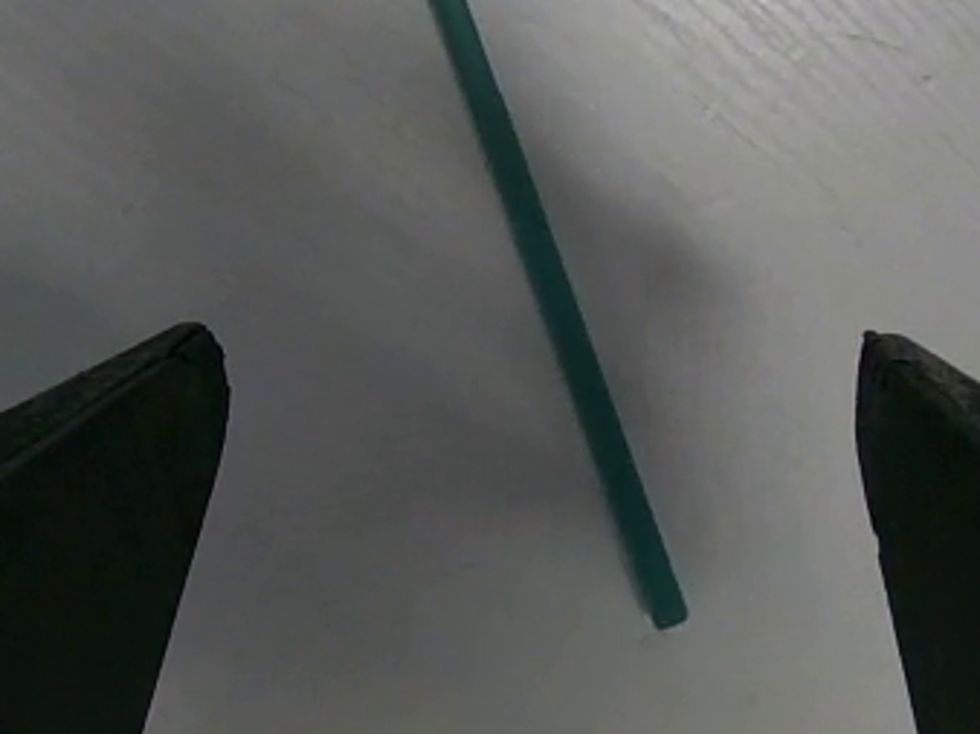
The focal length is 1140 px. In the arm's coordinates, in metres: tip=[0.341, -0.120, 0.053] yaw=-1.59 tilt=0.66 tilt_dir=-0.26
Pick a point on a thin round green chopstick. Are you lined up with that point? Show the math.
Thin round green chopstick: pixel (534, 245)
Spot straight below the gripper: (498, 263)
Offset right in the picture ≈ 0.006 m
Offset up in the picture ≈ 0.003 m
Picture right, in the arm's axes = (cos(yaw), sin(yaw)) = (cos(-1.59), sin(-1.59)) = (-0.019, -1.000)
Picture up, in the arm's axes = (-sin(yaw), cos(yaw)) = (1.000, -0.019)
Move = offset right * picture right + offset up * picture up = 0.006 * (-0.019, -1.000) + 0.003 * (1.000, -0.019) = (0.003, -0.006) m
New position = tip + move = (0.341, -0.120) + (0.003, -0.006) = (0.344, -0.126) m
Length of the move = sqrt(0.003^2 + (-0.006)^2) = 0.007 m
Lined up (within 0.02 m)? 0.007 < 0.02, so yes
